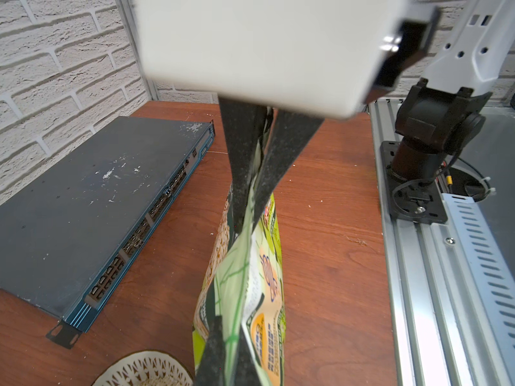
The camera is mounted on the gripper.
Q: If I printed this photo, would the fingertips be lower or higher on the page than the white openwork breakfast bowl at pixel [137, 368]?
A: higher
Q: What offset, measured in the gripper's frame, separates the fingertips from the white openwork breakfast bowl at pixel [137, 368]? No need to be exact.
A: left by 88 millimeters, down by 145 millimeters, forward by 57 millimeters
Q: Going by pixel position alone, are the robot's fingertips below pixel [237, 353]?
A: no
